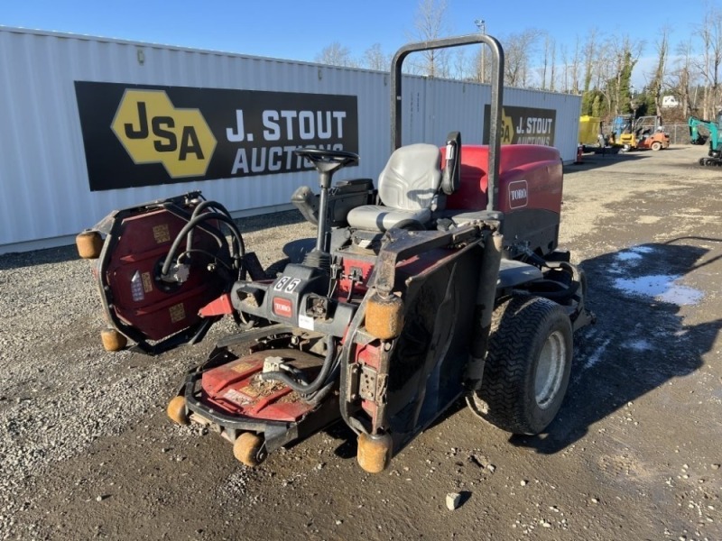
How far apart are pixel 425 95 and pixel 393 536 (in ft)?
39.0

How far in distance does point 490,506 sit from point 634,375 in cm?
174

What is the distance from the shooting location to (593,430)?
2986 mm

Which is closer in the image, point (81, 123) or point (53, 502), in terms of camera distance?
point (53, 502)

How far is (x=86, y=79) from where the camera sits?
7.52m

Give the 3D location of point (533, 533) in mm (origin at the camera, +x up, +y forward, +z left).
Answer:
(-1083, 2256, -712)

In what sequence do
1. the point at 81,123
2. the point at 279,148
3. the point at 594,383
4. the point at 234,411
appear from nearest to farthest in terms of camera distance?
the point at 234,411, the point at 594,383, the point at 81,123, the point at 279,148

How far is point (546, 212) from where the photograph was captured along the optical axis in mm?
4398

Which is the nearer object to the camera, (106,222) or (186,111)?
(106,222)

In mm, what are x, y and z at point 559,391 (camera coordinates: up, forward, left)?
(-681, 3076, -1112)

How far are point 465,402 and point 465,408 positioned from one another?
0.05 m

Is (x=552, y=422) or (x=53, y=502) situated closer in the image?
(x=53, y=502)

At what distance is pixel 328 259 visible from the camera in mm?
2859

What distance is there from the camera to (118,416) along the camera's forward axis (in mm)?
3131

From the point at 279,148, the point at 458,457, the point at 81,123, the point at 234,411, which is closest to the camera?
the point at 234,411

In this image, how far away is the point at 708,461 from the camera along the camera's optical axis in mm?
2721

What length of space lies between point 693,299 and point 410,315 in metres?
4.24

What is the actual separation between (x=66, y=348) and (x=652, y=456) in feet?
12.8

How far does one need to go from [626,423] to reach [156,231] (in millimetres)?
2774

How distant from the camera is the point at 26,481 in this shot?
2566mm

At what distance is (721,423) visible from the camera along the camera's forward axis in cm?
305

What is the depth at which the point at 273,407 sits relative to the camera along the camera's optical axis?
2314 millimetres

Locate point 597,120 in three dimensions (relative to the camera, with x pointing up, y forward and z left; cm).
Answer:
(784, 2858, -1231)
